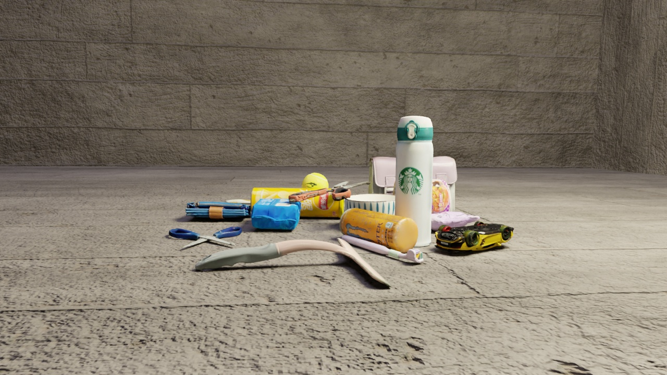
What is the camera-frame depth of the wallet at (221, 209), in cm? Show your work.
Edges: (185, 210), (249, 210)
True size parallel to the image plane ≈ 14.6 cm
Apparent size = 249 - 185 = 64 px
Focal length ≈ 480 px
Depth = focal length · true size / apparent size = 480 · 14.6 / 64 = 109.5 cm
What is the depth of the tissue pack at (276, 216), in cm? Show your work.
Edges: (251, 214), (299, 215)
True size parallel to the image plane ≈ 10.1 cm
Apparent size = √((299 - 251)² + (215 - 214)²) = 48 px
Depth = focal length · true size / apparent size = 480 · 10.1 / 48 = 101.0 cm
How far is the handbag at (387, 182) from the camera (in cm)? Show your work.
Edges: (368, 177), (455, 184)
True size parallel to the image plane ≈ 20.6 cm
Apparent size = √((455 - 368)² + (184 - 177)²) = 87 px
Depth = focal length · true size / apparent size = 480 · 20.6 / 87 = 113.7 cm
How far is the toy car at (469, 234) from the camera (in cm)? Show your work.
Edges: (434, 235), (512, 235)
True size parallel to the image plane ≈ 13.2 cm
Apparent size = 512 - 434 = 78 px
Depth = focal length · true size / apparent size = 480 · 13.2 / 78 = 81.2 cm
